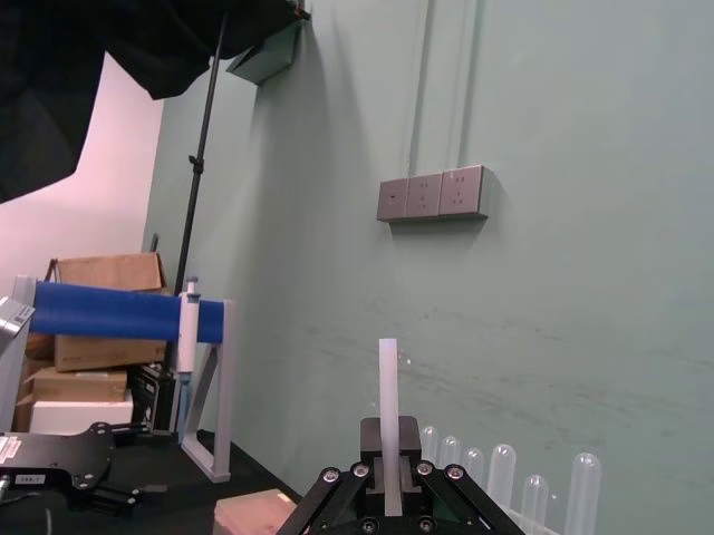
The spot at (38, 381) is how far from the camera?
Roughly 5.0 feet

The spot at (540, 129) is how far from the camera?
Roughly 2.4 feet

The spot at (346, 67) is how far from the camera?
Roughly 3.9 feet

The spot at (263, 175) is how far from the camera?
Roughly 4.9 feet

The spot at (241, 236) is how far from the camera?
Roughly 5.1 feet

The spot at (172, 224) is how far from the camera?
Roughly 7.1 feet

Give the depth of the spot at (484, 152) relative to the camera.
Roughly 2.7 feet

